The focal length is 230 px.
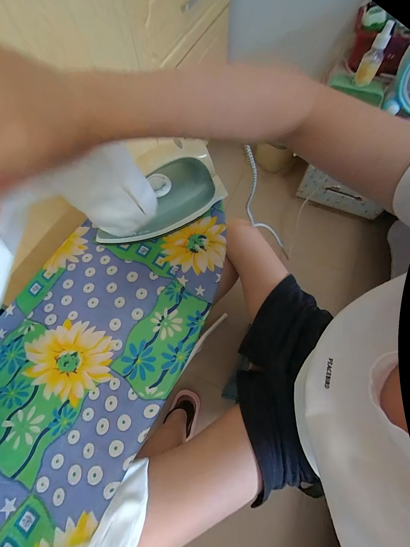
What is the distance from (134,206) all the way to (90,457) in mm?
331

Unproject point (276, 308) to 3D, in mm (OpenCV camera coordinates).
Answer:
(179, 87, 576)

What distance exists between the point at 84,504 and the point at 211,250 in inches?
14.85

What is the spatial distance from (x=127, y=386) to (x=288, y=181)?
3.463ft

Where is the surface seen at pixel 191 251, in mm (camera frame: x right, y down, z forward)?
(-23, -39, 399)

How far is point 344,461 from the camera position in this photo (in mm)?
211

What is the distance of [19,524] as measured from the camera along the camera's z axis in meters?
0.273

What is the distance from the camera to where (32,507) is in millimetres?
279

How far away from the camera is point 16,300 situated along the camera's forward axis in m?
0.383

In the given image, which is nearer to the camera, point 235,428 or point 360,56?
point 235,428

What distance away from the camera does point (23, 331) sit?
35.8 centimetres

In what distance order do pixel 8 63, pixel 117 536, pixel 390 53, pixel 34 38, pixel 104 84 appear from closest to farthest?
pixel 8 63
pixel 104 84
pixel 117 536
pixel 34 38
pixel 390 53

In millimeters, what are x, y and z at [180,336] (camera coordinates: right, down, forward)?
(-36, 95, 348)

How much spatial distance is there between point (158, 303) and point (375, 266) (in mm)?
884

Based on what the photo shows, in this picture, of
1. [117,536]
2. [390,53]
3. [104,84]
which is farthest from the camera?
[390,53]

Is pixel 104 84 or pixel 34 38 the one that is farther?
pixel 34 38

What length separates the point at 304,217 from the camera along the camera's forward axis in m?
0.992

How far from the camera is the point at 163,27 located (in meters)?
0.702

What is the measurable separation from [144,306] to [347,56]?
106.3 cm

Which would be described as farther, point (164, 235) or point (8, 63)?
point (164, 235)

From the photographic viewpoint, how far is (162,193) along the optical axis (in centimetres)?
36.6

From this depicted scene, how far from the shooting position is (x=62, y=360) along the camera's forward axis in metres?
0.341

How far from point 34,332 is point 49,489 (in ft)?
0.665
